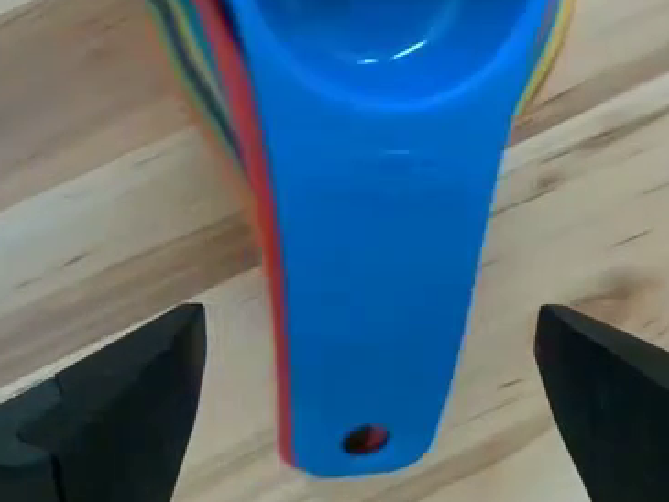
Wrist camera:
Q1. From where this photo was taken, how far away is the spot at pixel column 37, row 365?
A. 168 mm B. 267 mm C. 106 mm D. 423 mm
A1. A. 168 mm

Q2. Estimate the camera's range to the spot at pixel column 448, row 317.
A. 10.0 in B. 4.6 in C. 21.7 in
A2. B. 4.6 in

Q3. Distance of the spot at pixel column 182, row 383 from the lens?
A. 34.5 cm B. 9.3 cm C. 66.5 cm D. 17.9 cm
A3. B. 9.3 cm

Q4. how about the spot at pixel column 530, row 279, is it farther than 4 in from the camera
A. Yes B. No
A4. A. Yes

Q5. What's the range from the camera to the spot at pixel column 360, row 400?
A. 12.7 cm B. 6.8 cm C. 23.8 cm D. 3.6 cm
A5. A. 12.7 cm

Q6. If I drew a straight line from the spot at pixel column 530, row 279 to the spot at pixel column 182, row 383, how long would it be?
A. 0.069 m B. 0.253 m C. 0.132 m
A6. C. 0.132 m

